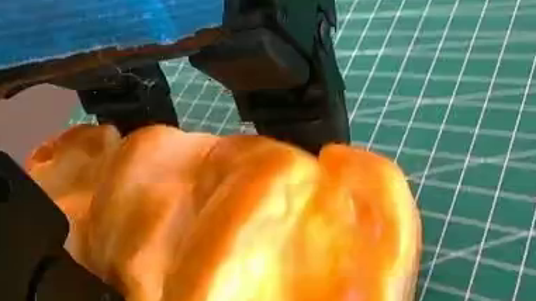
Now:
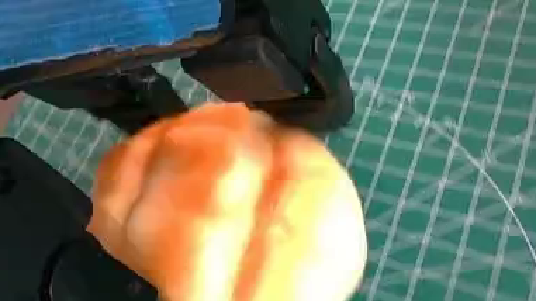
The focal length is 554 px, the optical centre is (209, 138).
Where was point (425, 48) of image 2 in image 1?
out of view
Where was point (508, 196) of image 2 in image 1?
out of view
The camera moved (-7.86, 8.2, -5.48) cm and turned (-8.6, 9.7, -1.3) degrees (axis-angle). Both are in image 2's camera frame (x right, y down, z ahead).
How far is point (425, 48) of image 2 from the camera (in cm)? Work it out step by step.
Same point in image 1: out of view, so can't triangulate
Depth: about 18.9 cm
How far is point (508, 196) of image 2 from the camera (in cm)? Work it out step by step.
Same point in image 1: out of view, so can't triangulate
Depth: about 15.5 cm
